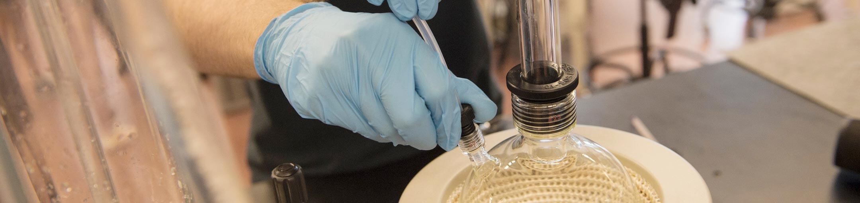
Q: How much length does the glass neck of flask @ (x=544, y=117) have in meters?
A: 0.041 m.
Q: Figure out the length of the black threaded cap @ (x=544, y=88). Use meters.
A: 0.046 m.
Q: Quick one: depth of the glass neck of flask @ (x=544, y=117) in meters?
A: 0.518 m.
